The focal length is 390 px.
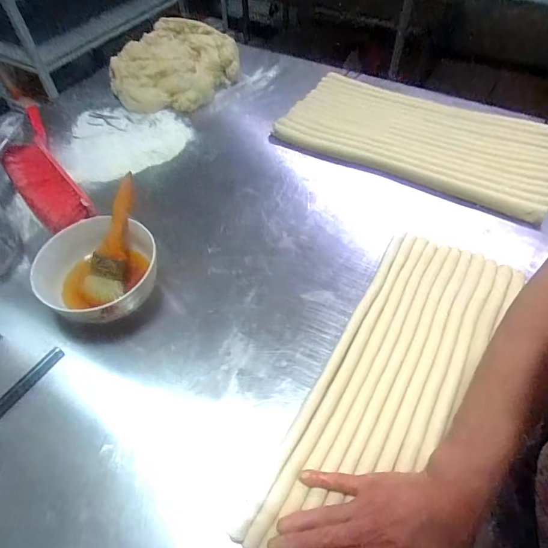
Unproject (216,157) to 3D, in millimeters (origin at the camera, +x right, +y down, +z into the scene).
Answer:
(-107, -217, 733)

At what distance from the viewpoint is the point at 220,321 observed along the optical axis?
0.532 m

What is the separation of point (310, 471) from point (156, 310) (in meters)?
0.287

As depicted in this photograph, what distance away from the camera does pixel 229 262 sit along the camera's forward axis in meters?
0.591

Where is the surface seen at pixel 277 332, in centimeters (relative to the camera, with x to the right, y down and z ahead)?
(0.4, 7.9, 52.8)

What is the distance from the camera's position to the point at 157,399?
465 millimetres

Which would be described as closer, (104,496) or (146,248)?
(104,496)

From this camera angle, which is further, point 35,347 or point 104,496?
point 35,347

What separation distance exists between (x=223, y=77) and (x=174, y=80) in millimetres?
109

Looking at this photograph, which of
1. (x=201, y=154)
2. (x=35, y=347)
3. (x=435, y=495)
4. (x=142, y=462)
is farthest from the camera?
(x=201, y=154)

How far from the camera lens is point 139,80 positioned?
0.819 m

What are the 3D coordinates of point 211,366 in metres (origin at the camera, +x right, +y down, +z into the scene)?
(-0.078, 0.117, 0.493)

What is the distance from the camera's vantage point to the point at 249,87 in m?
0.865

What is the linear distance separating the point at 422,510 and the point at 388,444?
0.095m

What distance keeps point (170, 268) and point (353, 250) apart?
28.5 cm

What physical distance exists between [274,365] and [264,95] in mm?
628

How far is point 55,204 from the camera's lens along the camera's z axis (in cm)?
61.1

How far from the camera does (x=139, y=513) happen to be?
15.66 inches

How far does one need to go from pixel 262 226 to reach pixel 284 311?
15.9cm

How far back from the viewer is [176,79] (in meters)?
0.811

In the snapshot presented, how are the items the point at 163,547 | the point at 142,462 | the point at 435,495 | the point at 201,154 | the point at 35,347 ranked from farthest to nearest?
the point at 201,154 → the point at 35,347 → the point at 142,462 → the point at 163,547 → the point at 435,495

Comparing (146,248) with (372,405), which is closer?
(372,405)

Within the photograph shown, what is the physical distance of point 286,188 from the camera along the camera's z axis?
2.244 feet
